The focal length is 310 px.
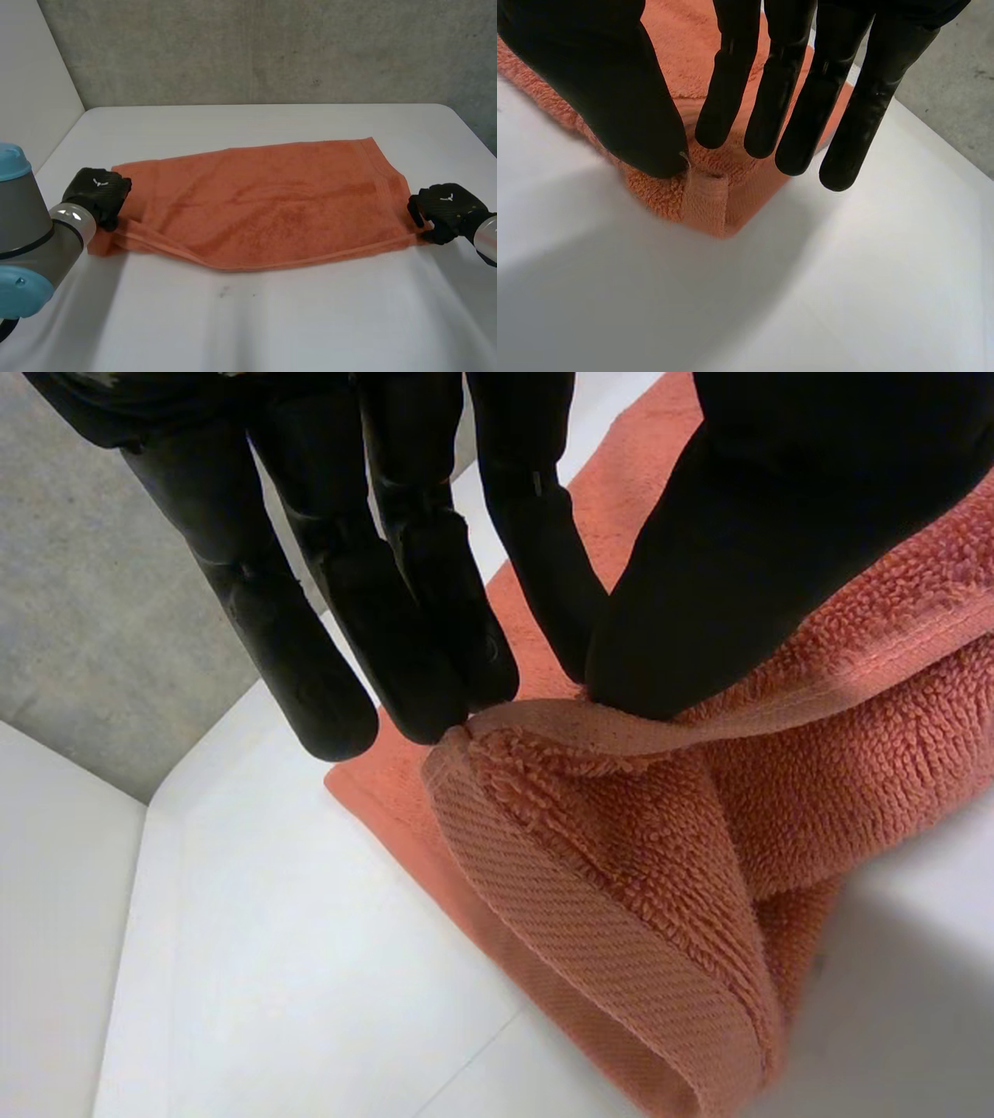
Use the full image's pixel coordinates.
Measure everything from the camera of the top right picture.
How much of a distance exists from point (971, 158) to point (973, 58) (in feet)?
0.539

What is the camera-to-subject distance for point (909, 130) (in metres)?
0.469

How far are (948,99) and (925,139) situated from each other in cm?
10.0

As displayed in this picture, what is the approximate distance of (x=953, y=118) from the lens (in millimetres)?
523

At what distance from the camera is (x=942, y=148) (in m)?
0.495

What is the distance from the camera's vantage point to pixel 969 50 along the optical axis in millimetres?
485

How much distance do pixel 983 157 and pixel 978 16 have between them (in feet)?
0.733

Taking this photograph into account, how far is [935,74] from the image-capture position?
52.0 centimetres

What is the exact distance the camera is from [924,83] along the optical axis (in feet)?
1.749

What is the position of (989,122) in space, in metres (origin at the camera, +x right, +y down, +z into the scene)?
(0.405, -0.101, 0.496)

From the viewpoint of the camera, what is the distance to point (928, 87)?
53.1cm

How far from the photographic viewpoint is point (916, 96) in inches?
21.46

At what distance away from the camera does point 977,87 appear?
492 millimetres

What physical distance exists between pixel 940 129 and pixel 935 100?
0.051 m

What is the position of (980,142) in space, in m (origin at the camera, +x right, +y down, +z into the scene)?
(0.401, -0.070, 0.510)

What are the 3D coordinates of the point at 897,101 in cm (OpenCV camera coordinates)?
(28.6, -15.2, 56.0)
